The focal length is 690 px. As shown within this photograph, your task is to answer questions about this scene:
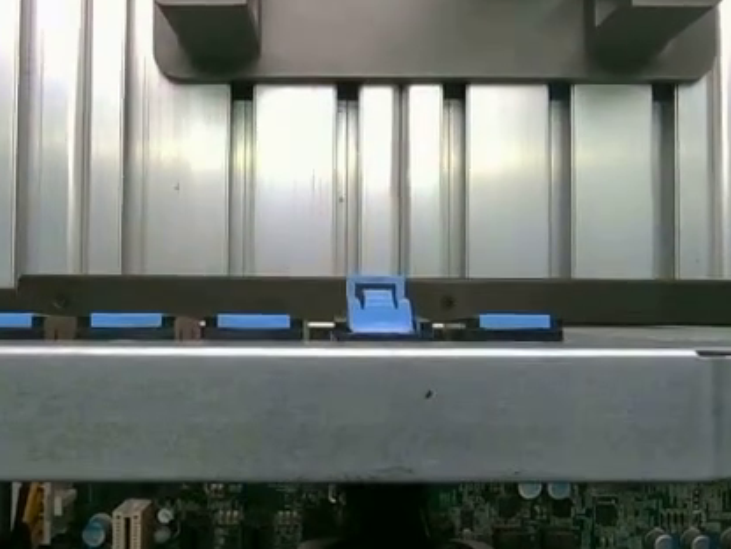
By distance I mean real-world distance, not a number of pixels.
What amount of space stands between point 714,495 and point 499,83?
0.540 ft

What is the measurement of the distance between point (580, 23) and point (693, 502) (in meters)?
0.176

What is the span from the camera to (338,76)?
25.7cm

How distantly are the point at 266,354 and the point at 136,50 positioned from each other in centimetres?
21.0

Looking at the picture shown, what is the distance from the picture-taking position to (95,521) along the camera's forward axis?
224 millimetres

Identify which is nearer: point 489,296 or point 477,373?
point 477,373

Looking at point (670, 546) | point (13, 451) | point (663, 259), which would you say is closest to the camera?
point (13, 451)

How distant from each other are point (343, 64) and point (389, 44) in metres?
0.018

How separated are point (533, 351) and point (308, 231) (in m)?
0.175

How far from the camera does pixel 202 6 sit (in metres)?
0.218

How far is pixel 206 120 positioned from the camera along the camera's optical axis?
0.845 ft

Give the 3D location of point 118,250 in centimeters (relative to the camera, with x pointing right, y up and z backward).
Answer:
(-9.1, 0.9, -25.3)

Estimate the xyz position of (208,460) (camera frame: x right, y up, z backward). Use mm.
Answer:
(-20, -23, -85)

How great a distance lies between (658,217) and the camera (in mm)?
261

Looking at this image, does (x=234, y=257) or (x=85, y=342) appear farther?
(x=234, y=257)

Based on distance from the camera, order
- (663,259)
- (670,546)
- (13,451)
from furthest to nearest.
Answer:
(663,259) → (670,546) → (13,451)

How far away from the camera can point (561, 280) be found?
244 mm

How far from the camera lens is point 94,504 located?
9.04 inches

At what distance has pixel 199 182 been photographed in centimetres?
25.6

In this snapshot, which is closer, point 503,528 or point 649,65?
point 503,528

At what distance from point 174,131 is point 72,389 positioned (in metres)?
0.188

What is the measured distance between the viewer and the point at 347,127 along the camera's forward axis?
0.860 ft

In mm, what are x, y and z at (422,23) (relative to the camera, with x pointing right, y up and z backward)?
(21, 93, -258)
